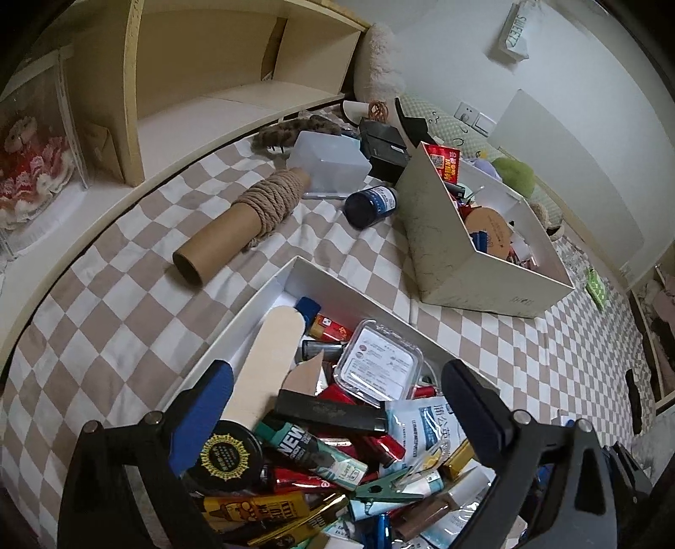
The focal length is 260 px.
**Compute the depth of the dark blue bottle near (x=371, y=205) in camera coordinates.
1: 0.329 m
2: 0.082 m
3: 0.660 m
4: 0.164 m**
1

**Is the shallow white tray near (x=355, y=292) nearer the camera than the black bar-shaped case near (x=331, y=412), or is it the reverse?
1: the shallow white tray
2: the black bar-shaped case**
2

**Please work out how wide the dark blue bottle near (x=371, y=205) is.
1: 0.175 m
2: 0.050 m
3: 0.076 m
4: 0.115 m**
2

